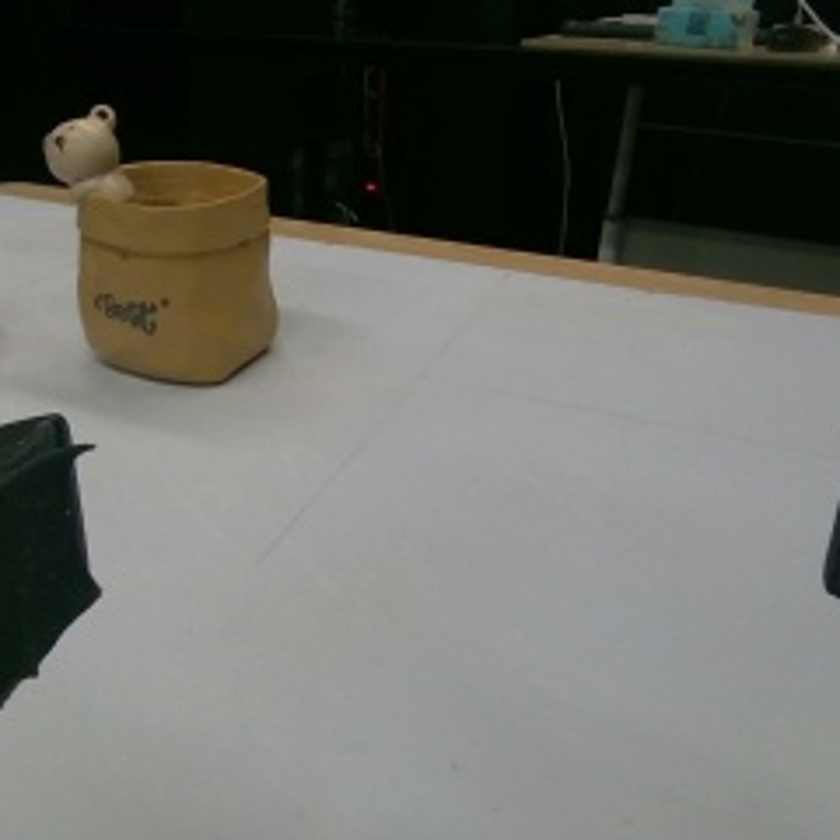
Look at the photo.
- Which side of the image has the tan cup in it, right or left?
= left
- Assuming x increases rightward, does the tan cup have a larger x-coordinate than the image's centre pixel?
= no
